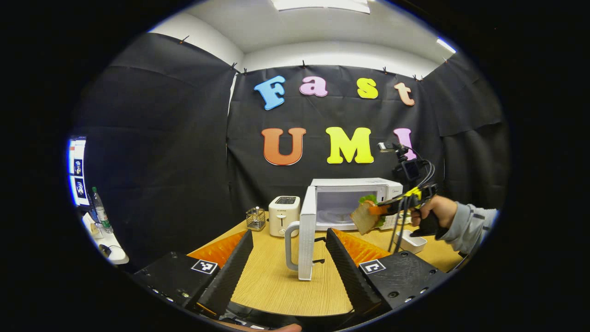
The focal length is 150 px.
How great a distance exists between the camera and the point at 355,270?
66mm

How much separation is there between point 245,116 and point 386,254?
1153 mm

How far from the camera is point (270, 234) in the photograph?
551 mm

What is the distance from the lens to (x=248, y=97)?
1.021 meters

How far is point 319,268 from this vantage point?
1.049 feet

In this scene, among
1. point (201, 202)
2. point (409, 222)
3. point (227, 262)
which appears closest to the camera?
point (227, 262)

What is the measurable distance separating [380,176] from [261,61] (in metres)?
1.568

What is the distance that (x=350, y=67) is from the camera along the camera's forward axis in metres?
0.941

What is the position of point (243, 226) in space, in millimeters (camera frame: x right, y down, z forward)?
(-240, 311, 625)

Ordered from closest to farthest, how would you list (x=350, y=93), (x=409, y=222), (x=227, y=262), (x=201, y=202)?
1. (x=227, y=262)
2. (x=409, y=222)
3. (x=201, y=202)
4. (x=350, y=93)

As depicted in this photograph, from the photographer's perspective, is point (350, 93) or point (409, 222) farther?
point (350, 93)

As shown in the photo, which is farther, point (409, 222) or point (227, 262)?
point (409, 222)

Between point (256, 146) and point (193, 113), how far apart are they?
512 mm

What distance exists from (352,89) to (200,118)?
1141 mm

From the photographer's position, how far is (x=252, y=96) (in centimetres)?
102.2

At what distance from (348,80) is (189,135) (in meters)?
1.253

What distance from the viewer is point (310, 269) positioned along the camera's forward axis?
0.830 feet

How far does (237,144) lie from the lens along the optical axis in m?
0.990

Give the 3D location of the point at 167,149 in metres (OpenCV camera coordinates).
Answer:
(-0.697, -0.119, 0.588)

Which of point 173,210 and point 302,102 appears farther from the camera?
point 302,102

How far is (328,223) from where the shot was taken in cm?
57.8

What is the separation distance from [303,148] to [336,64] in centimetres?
97.0

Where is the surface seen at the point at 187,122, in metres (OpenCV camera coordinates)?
(-0.643, -0.314, 0.683)
